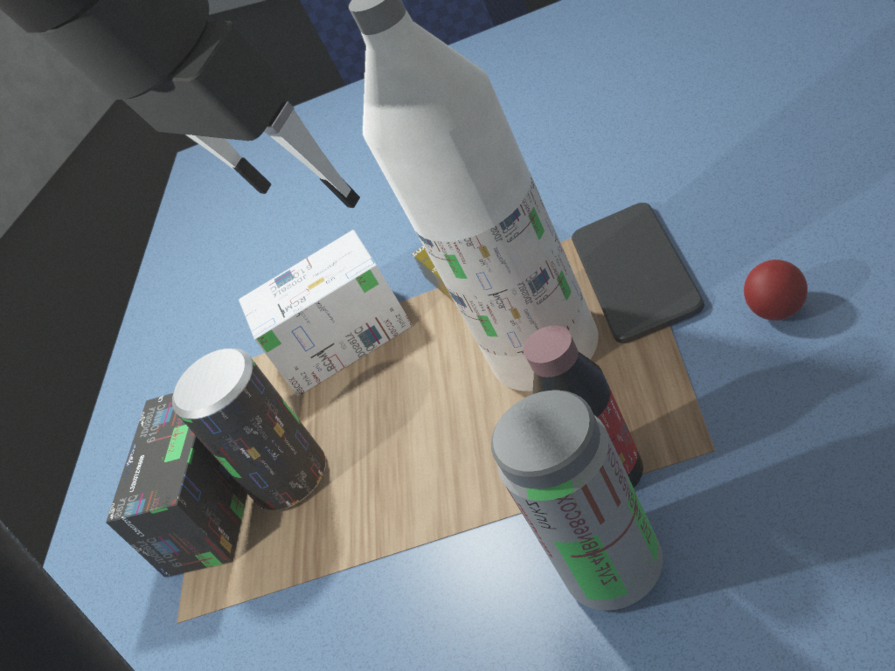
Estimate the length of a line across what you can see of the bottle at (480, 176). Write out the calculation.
True size ≈ 8.5 cm
Edges: (405, 214), (522, 155)
Size in pixels = √((522 − 405)² + (214 − 155)²) = 131 px
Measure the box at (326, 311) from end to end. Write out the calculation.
True size ≈ 11.6 cm
Edges: (263, 350), (383, 277)
Size in pixels = √((383 − 263)² + (350 − 277)²) = 140 px
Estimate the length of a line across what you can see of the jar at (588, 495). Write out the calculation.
True size ≈ 6.0 cm
Edges: (529, 524), (628, 477)
Size in pixels = √((628 − 529)² + (524 − 477)²) = 110 px
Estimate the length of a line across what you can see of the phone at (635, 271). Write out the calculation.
True size ≈ 7.0 cm
Edges: (593, 290), (677, 254)
Size in pixels = √((677 − 593)² + (290 − 254)²) = 91 px
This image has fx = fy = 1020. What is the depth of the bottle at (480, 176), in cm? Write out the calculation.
Distance from the camera = focal length × true size / size in pixels = 1020 × 8.5 / 131 = 66.2 cm
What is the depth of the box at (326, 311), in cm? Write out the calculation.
Distance from the camera = focal length × true size / size in pixels = 1020 × 11.6 / 140 = 84.5 cm
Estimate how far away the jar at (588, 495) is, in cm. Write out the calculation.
Distance from the camera = focal length × true size / size in pixels = 1020 × 6.0 / 110 = 55.6 cm
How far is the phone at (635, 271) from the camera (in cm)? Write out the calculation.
Distance from the camera = focal length × true size / size in pixels = 1020 × 7.0 / 91 = 78.5 cm
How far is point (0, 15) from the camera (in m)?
3.292
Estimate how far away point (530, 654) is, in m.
0.617
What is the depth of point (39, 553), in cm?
208.8
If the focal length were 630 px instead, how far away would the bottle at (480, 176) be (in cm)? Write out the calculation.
Distance from the camera = focal length × true size / size in pixels = 630 × 8.5 / 131 = 40.9 cm
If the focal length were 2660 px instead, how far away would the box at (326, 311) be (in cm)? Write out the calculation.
Distance from the camera = focal length × true size / size in pixels = 2660 × 11.6 / 140 = 220.4 cm
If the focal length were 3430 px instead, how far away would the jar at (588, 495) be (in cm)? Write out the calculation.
Distance from the camera = focal length × true size / size in pixels = 3430 × 6.0 / 110 = 187.1 cm
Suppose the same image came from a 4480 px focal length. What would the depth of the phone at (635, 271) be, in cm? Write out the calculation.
Distance from the camera = focal length × true size / size in pixels = 4480 × 7.0 / 91 = 344.6 cm
